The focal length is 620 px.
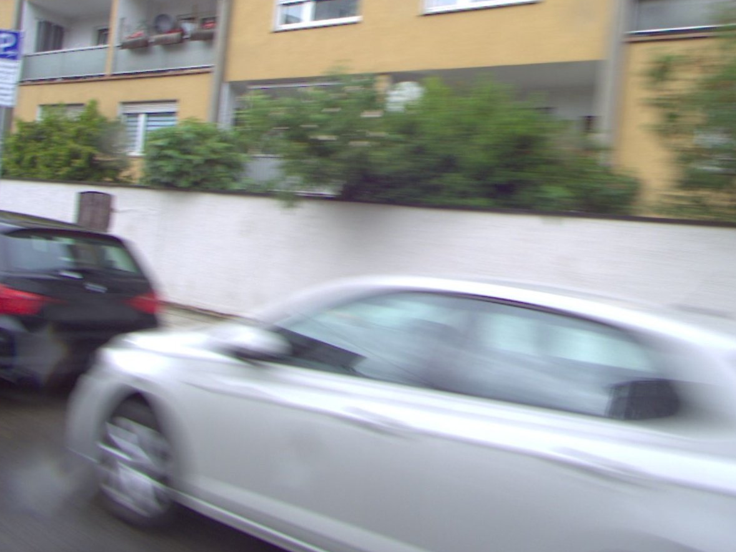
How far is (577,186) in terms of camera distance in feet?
26.4

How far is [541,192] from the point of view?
7.42 m

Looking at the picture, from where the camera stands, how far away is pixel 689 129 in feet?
19.4

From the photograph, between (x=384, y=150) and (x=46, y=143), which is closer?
(x=384, y=150)

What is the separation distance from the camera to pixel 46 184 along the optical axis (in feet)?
41.8

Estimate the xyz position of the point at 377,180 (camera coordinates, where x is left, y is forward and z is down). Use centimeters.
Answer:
(-15, 841, -125)

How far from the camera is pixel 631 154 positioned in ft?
31.0

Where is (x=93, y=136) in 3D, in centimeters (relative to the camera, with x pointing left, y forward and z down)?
(546, 1285, -269)

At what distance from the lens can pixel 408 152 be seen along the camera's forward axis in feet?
26.7

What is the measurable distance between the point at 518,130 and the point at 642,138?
10.8 feet

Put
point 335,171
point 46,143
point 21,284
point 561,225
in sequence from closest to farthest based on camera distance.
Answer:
point 21,284 → point 561,225 → point 335,171 → point 46,143

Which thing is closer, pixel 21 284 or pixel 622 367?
pixel 622 367

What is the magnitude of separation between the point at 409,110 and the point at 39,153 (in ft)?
28.4

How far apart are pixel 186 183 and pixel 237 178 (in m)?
0.83

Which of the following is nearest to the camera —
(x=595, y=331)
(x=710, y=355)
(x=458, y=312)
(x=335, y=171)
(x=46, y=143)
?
(x=710, y=355)

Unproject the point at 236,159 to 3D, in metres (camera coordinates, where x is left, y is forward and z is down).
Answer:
(2.22, 10.73, -1.91)

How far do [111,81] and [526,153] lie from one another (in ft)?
44.8

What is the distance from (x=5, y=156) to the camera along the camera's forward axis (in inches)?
544

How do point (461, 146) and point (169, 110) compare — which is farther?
point (169, 110)

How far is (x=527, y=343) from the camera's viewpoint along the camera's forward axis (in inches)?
135

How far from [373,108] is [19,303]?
4056 millimetres

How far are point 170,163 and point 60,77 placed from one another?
11079 mm

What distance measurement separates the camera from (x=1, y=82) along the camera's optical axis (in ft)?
30.2
